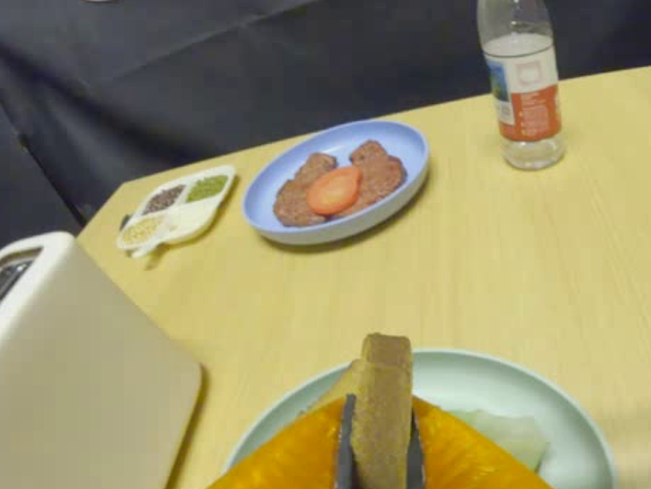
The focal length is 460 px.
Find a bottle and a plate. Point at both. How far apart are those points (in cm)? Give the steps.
Bottle: pixel (510, 7), depth ≈ 34.0 cm
Plate: pixel (403, 143), depth ≈ 52.1 cm
Gap in the image plane ≈ 13.7 cm
Depth gap = 52.1 − 34.0 = 18.1 cm
Straight-line distance = √(gap in the image plane² + depth gap²) = √(13.7² + 18.1²) = 22.7 cm
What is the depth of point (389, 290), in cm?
35.2
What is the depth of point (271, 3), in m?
0.664
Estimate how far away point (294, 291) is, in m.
0.382
